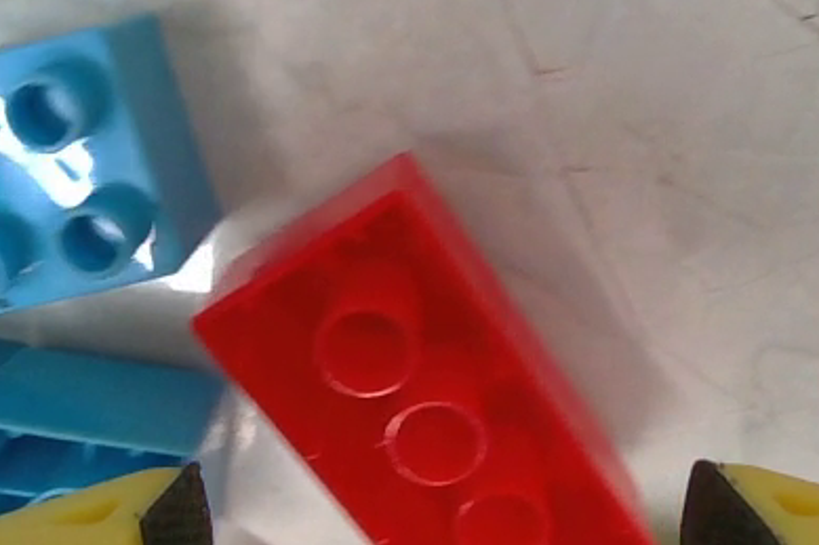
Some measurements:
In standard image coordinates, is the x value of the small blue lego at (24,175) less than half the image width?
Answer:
yes
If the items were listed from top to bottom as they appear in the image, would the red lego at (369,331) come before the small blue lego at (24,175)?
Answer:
no
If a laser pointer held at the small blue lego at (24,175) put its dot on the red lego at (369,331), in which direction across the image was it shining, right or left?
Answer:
right
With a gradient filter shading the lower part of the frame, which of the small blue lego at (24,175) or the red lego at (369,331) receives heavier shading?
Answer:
the red lego
